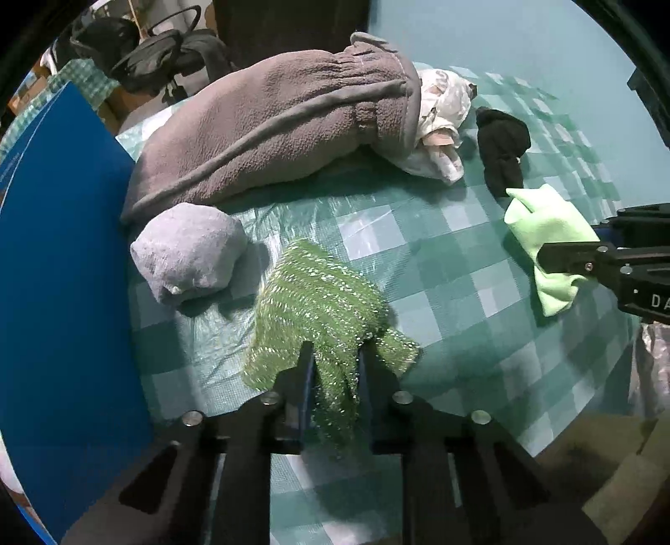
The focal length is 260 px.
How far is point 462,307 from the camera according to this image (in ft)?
0.47

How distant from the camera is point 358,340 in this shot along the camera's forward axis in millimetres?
113

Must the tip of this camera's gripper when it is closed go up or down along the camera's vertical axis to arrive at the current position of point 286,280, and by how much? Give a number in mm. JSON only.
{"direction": "up", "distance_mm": 36}

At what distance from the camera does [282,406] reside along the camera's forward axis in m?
0.07

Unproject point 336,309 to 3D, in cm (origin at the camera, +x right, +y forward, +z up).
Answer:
(0.2, 12.0, -1.2)

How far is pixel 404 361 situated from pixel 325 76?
166 millimetres

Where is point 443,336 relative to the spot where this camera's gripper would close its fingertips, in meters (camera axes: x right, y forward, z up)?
(0.065, 0.008, 0.004)

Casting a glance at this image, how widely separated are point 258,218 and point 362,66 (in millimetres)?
113

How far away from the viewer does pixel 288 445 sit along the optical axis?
0.06 metres

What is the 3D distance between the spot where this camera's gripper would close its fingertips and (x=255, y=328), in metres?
0.04

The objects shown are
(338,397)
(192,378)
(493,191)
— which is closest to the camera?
(338,397)

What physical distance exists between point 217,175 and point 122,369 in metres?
0.14

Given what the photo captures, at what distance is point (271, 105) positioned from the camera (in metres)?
0.12

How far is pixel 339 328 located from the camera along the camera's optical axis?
0.376 ft

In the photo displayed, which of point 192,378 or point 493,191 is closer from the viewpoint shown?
point 192,378

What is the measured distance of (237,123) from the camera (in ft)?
0.41

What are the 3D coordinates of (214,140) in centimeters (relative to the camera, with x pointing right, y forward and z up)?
(-7.4, 13.1, 8.9)

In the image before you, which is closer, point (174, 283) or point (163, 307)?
point (174, 283)

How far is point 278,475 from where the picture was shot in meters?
0.12

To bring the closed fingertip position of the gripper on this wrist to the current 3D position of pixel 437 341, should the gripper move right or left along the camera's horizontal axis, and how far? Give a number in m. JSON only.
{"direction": "right", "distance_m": 0.061}

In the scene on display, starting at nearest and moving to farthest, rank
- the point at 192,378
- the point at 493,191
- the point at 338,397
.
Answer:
the point at 338,397, the point at 192,378, the point at 493,191

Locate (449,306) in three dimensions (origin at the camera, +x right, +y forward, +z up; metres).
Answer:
(0.070, 0.143, -0.014)

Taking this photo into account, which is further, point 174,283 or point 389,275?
point 389,275

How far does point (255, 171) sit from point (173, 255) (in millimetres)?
72

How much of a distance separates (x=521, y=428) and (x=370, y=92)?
0.24 meters

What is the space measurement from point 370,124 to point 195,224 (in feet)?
0.37

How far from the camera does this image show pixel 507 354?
0.14 meters
